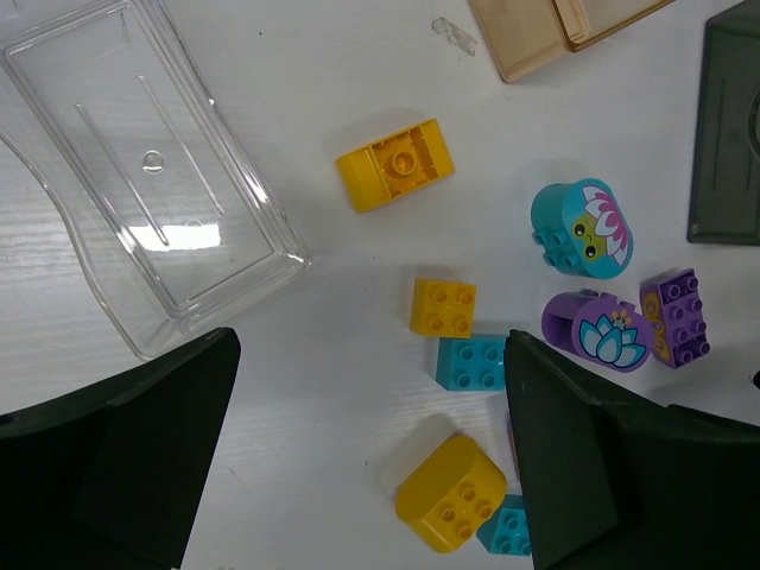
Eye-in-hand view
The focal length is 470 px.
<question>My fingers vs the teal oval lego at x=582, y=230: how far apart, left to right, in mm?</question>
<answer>Just about 123 mm to the right.</answer>
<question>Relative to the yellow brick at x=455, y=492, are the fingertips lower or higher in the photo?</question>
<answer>In the photo, the fingertips appear higher than the yellow brick at x=455, y=492.</answer>
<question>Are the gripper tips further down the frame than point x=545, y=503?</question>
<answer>No.</answer>
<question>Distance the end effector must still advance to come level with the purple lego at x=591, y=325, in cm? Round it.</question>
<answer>I'd say 8 cm.</answer>
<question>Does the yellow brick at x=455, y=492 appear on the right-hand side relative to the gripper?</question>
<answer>yes</answer>
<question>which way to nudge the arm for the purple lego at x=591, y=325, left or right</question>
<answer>Right, that's it.</answer>
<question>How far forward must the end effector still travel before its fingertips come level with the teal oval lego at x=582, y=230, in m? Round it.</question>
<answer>0.12 m.</answer>
